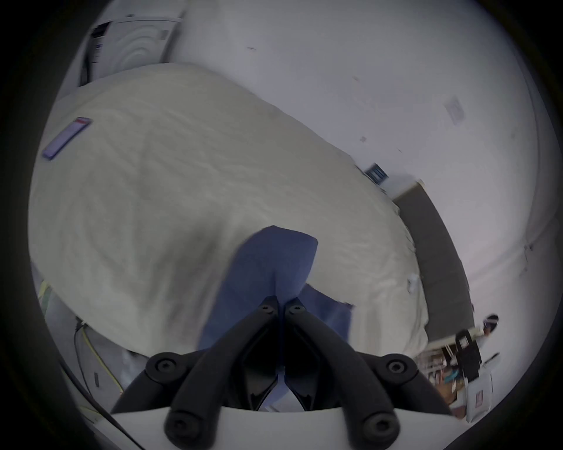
pixel (235, 232) distance from lens = 30.1 cm
depth of pixel (216, 104) = 48.6 cm
pixel (254, 215) distance from lens = 34.4 cm
depth reading for pixel (231, 175) = 35.9 cm
camera proximity pixel (160, 251) vs pixel (266, 201) = Pixel (160, 251)
